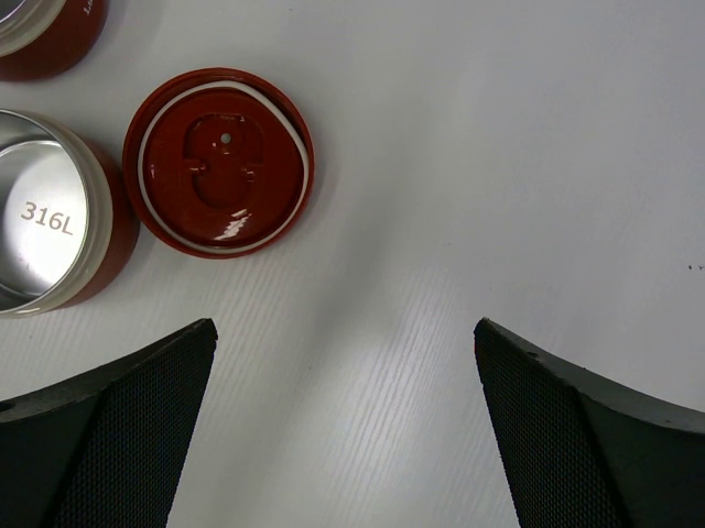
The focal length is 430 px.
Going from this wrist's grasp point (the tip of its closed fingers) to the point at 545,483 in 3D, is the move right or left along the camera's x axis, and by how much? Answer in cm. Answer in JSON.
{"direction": "right", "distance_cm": 4.7}

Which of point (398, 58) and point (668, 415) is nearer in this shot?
point (668, 415)

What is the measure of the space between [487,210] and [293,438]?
19.8cm

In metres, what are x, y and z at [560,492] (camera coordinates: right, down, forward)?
(0.043, 0.047, 0.089)

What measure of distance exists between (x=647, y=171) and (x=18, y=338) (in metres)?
0.433

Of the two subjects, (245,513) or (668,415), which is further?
(245,513)

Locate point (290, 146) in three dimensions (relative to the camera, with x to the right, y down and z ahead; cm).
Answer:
(-3.9, -7.6, 27.0)

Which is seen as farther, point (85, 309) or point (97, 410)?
point (85, 309)

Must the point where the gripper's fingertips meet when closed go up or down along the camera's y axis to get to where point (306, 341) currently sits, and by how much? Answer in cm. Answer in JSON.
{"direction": "down", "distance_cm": 2.8}

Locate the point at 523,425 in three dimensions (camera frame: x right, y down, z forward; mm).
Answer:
(43, 40, 108)

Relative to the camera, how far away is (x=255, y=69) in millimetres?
281

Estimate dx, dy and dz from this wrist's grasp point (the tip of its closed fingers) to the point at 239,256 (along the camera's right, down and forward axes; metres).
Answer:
(-0.067, -0.027, 0.123)

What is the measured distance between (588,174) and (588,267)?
0.063m

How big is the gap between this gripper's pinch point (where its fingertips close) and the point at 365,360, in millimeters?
142

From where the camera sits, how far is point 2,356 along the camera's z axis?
0.278 meters

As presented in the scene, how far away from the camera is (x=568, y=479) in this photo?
0.281ft

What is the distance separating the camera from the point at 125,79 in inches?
10.97

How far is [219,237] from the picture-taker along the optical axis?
0.271 metres

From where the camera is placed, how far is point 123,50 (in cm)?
27.9

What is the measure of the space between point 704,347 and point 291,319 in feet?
0.923

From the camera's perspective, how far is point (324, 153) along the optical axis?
28.3 cm

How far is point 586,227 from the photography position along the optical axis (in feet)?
0.946

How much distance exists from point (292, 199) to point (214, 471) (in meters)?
0.185

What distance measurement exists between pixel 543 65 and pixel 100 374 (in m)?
0.310

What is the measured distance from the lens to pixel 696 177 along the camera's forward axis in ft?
0.953
